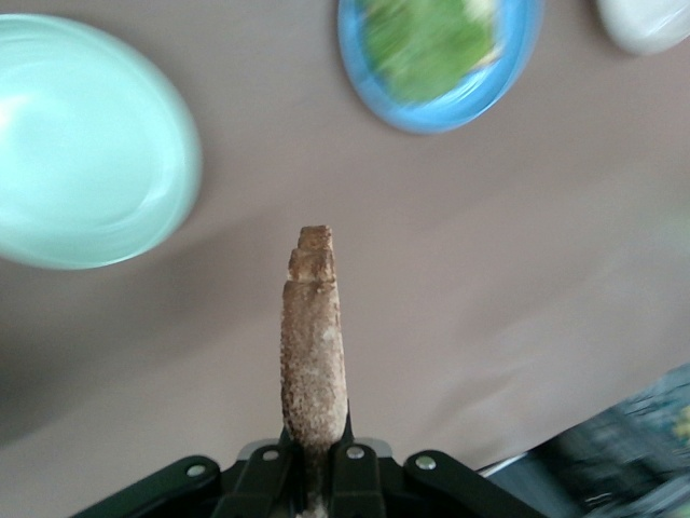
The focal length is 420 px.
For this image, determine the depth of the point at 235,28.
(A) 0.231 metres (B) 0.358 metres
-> B
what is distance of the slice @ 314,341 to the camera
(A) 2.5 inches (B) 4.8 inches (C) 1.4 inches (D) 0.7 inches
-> B
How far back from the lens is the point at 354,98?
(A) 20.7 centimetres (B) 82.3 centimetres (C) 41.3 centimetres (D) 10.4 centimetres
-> C
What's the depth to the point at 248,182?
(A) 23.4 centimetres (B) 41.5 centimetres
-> B
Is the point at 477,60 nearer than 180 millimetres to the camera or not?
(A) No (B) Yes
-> A
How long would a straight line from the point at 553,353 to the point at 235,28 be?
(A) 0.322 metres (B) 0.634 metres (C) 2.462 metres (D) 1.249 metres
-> B
